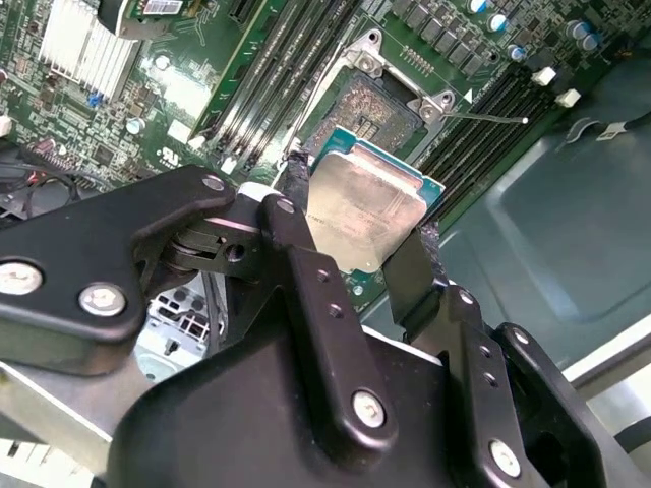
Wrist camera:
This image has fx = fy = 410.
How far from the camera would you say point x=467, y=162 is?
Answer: It's roughly 26 cm from the lens.
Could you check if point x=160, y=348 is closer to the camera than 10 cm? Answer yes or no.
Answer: no
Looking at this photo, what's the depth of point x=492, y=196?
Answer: The depth is 26 cm.
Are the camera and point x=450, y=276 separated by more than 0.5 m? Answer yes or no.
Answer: no
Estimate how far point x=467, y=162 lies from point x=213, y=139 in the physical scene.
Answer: That's roughly 16 cm.
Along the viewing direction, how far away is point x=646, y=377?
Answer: It's 28 cm away.
